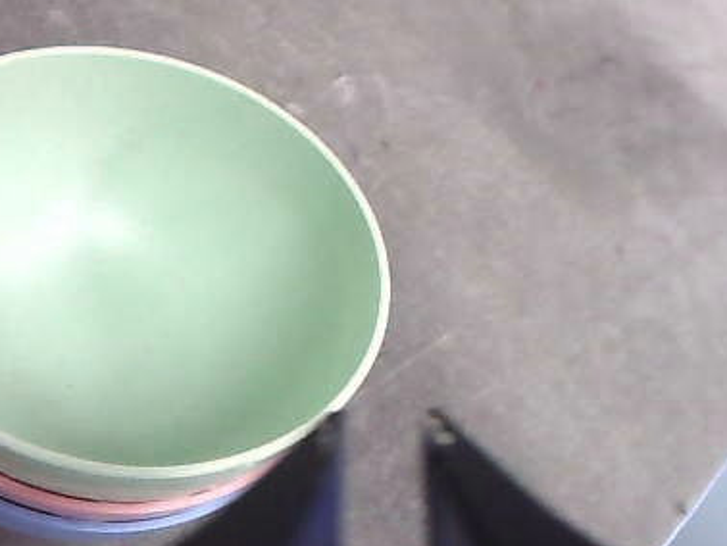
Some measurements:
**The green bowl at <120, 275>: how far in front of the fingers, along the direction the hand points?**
0.215 m

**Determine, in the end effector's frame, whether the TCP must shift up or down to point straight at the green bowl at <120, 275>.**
down

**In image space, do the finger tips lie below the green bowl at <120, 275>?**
yes

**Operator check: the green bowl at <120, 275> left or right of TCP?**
left

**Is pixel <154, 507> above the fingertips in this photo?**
no

